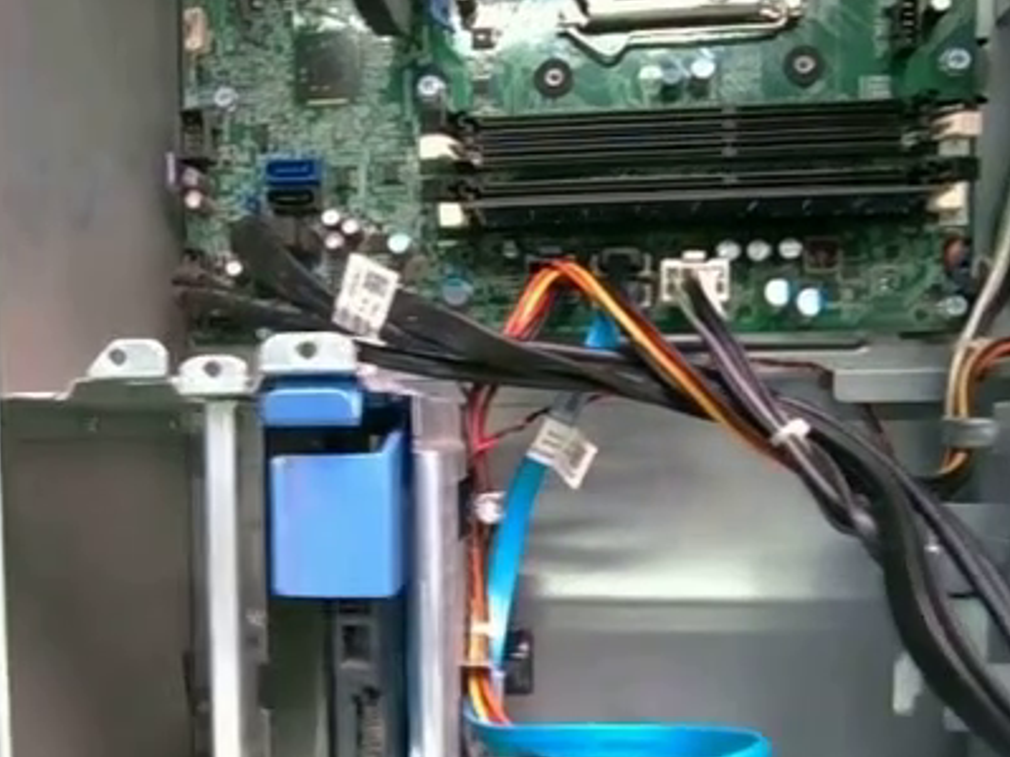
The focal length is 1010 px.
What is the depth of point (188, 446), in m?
0.340
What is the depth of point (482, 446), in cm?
26.2
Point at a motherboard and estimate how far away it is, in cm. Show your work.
Pixel: (654, 74)
Edges: (183, 101), (975, 101)
Apparent size = 975 - 183 = 792 px
Actual size ≈ 24.0 cm
Distance = focal length × actual size / apparent size = 1010 × 24.0 / 792 = 30.6 cm
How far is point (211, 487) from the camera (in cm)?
18.7
